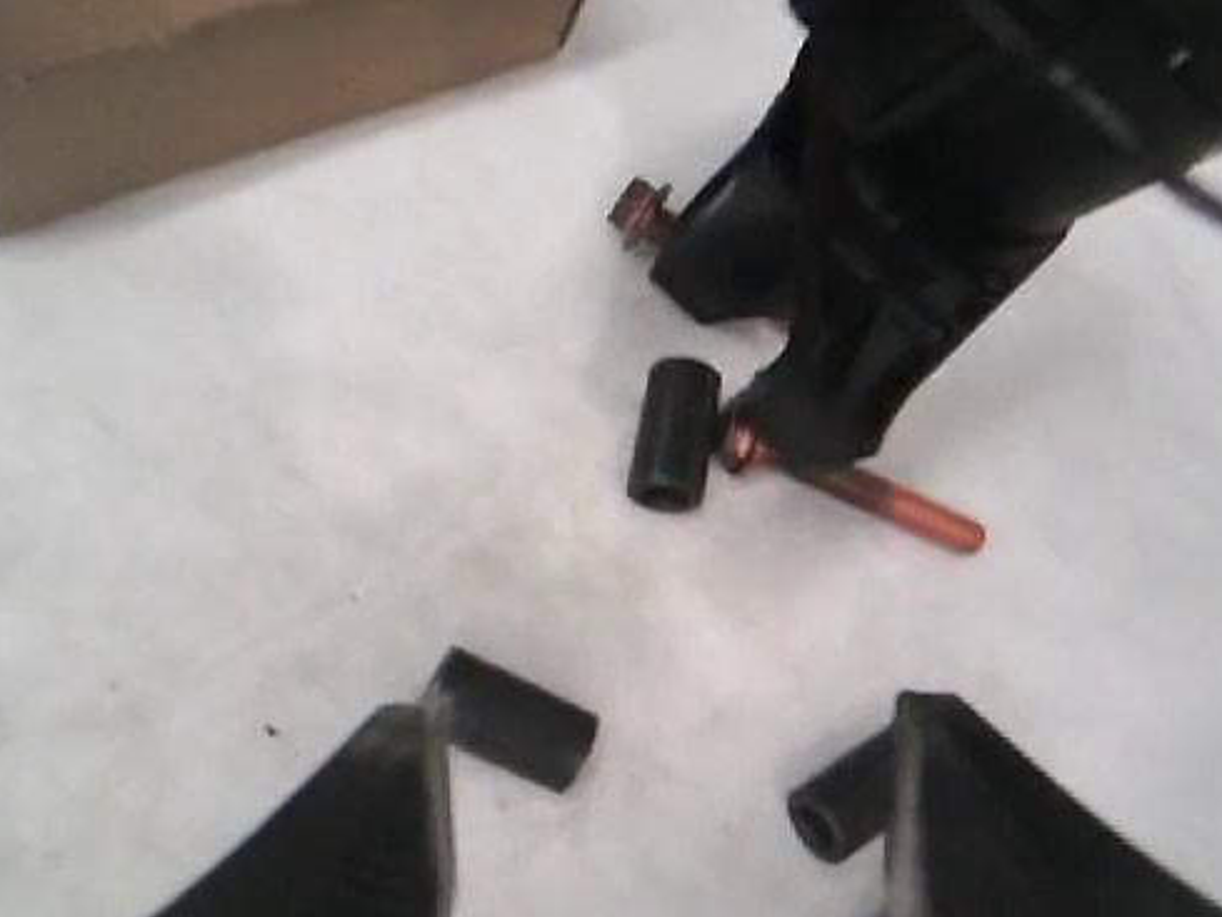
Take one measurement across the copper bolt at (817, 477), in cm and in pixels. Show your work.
Physical span: about 7.3 cm
Opposite edges: (722, 443), (985, 539)
Apparent span = sqrt((985 - 722)^2 + (539 - 443)^2) = 280 px
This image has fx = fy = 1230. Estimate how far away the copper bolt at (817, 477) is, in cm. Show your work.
Distance = focal length * physical span / apparent span = 1230 * 7.3 / 280 = 32.1 cm
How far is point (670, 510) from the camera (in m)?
0.29
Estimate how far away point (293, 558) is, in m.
0.26
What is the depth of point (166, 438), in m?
0.26
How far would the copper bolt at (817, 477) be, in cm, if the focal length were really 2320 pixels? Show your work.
Distance = focal length * physical span / apparent span = 2320 * 7.3 / 280 = 60.5 cm
